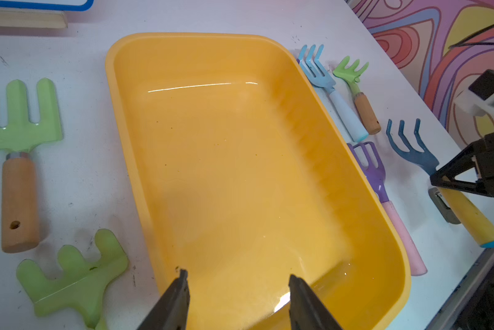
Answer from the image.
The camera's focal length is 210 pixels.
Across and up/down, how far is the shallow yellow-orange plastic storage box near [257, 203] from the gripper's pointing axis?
The gripper should go 28 millimeters to the right and 69 millimeters down.

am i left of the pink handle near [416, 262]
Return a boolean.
true

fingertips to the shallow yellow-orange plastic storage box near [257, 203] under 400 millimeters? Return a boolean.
true

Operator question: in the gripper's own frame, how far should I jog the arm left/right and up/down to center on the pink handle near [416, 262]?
The sideways and vertical offset from the gripper's axis to the pink handle near [416, 262] is 257 millimeters to the right and 153 millimeters down.

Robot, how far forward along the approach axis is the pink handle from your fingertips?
Around 147 millimeters to go.

